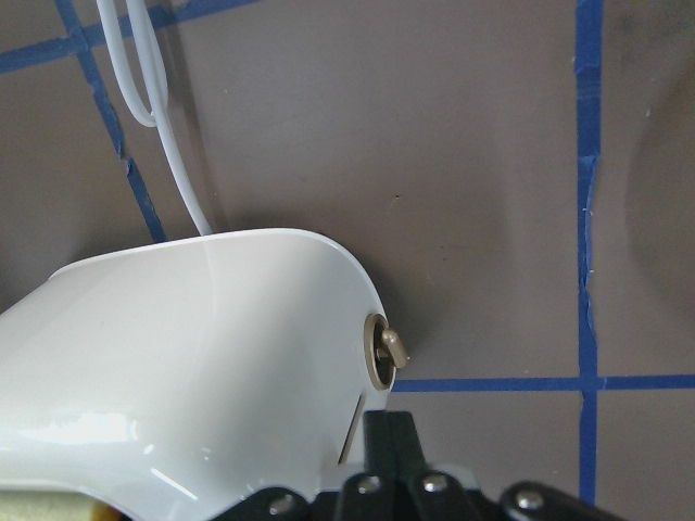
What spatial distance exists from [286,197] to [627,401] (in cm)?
23.1

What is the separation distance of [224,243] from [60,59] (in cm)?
13.7

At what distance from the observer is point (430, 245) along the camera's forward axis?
0.898ft

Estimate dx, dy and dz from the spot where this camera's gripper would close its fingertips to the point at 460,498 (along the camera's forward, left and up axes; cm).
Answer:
(-5.2, -1.2, 0.8)

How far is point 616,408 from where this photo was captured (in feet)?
0.975

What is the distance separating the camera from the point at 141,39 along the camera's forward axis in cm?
24.8

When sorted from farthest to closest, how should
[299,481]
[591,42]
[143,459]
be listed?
[591,42]
[299,481]
[143,459]

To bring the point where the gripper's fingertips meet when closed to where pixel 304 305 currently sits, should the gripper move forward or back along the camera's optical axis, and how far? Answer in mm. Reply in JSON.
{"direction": "forward", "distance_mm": 53}

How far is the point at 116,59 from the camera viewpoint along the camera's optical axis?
0.254 meters

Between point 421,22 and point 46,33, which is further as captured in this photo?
point 46,33

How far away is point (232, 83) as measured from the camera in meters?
0.255

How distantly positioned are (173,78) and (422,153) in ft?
0.444

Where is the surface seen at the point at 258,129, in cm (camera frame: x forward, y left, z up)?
(26.4, 5.0, 6.7)

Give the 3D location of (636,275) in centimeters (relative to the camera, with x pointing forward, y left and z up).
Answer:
(25.6, -14.5, -0.9)

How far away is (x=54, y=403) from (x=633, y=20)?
0.265 m

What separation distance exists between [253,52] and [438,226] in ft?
0.420

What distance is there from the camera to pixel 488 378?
308 millimetres

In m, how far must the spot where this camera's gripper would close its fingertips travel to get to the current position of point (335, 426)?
0.044

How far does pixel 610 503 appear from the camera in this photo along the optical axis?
1.094 feet

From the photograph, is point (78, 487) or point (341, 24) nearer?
point (78, 487)

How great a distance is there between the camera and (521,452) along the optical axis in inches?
12.98

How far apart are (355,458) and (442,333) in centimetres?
11.3

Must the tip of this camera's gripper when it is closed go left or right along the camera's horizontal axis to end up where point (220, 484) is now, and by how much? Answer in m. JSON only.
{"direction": "left", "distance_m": 0.050}

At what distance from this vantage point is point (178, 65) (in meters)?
0.257

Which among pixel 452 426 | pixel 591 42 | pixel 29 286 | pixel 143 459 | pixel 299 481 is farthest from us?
pixel 29 286

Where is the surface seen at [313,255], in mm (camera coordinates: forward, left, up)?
(244, 20, 1)

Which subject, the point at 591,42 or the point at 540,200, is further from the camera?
the point at 540,200
